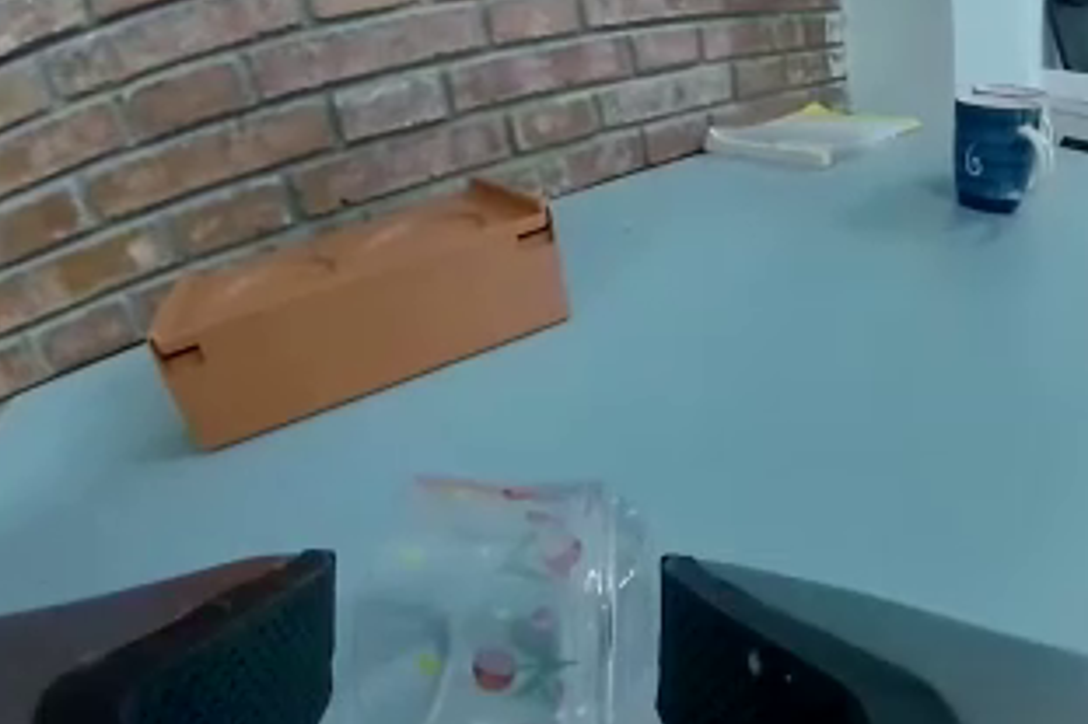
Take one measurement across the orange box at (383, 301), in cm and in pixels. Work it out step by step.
Physical span ≈ 23.8 cm
Edges: (161, 378), (555, 242)
Apparent span = √((555 − 161)² + (378 − 242)²) = 417 px
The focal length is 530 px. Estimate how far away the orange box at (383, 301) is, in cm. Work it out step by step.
Distance = focal length × physical span ÷ apparent span = 530 × 23.8 ÷ 417 = 30.2 cm
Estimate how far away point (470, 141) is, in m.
0.548
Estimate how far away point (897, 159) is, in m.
0.497
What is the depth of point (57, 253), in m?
0.419
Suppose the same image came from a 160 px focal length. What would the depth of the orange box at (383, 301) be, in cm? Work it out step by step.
Distance = focal length × physical span ÷ apparent span = 160 × 23.8 ÷ 417 = 9.1 cm
